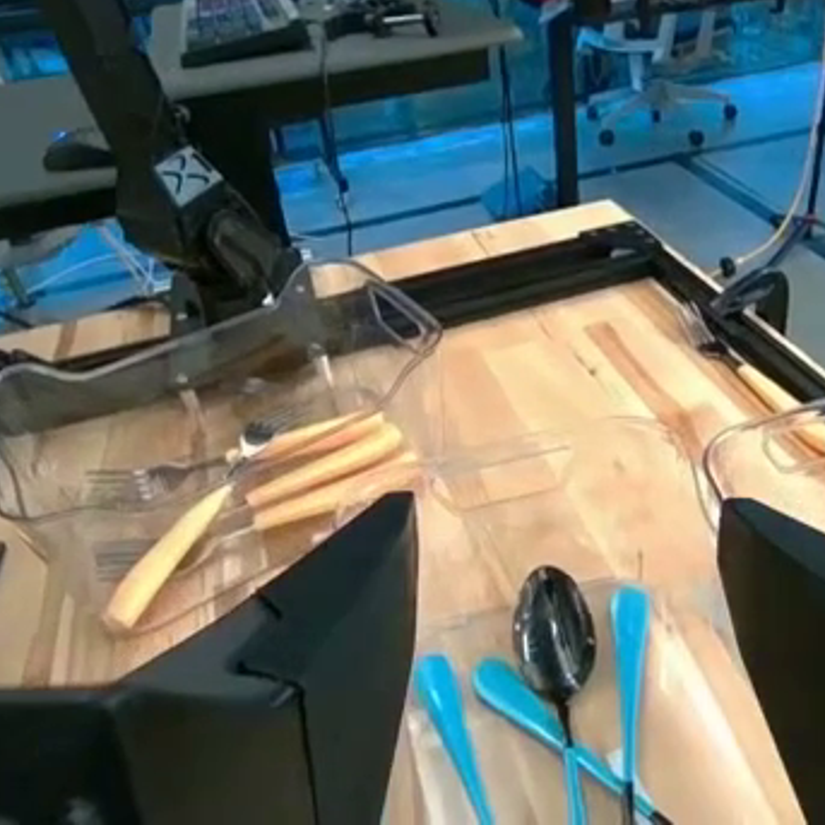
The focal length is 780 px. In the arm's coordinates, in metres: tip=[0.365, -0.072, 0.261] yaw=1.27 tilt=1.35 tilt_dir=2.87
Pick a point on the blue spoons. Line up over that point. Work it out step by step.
Blue spoons: at (549, 645)
Where the gripper would land: below the picture
Offset right in the picture ~ -0.015 m
Offset up in the picture ~ 0.171 m
Picture right, in the arm's axes = (cos(yaw), sin(yaw)) = (cos(1.27), sin(1.27)) = (0.296, 0.955)
Picture up, in the arm's axes = (-sin(yaw), cos(yaw)) = (-0.955, 0.296)
Move = offset right * picture right + offset up * picture up = -0.015 * (0.296, 0.955) + 0.171 * (-0.955, 0.296) = (-0.168, 0.036) m
Goal = tip + move = (0.365, -0.072) + (-0.168, 0.036) = (0.197, -0.036) m
Distance to move = sqrt((-0.168)**2 + 0.036**2) = 0.172 m
Lined up before the move (within 0.02 m)? 0.172 >= 0.02, so no
